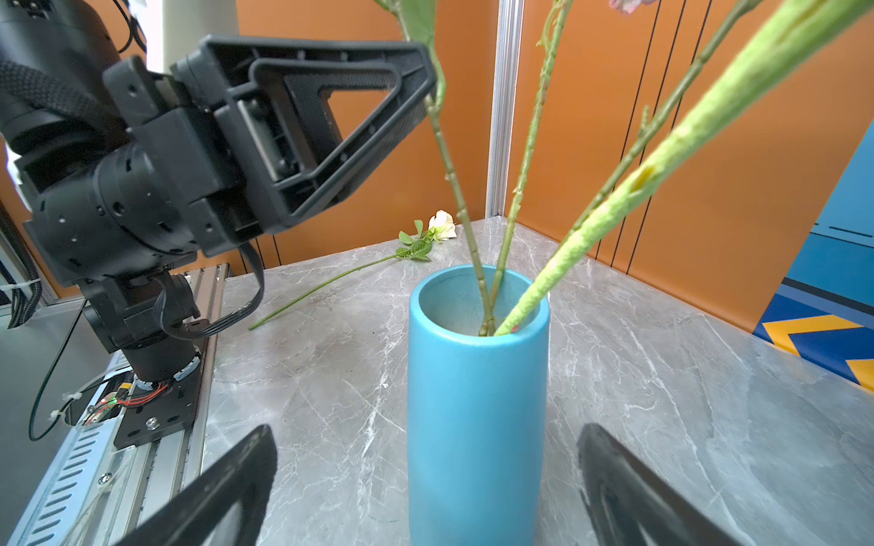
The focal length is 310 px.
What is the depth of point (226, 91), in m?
0.110
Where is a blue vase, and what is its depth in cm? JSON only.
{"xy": [477, 401], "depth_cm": 13.8}
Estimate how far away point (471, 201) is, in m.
0.923
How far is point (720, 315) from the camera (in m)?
0.514
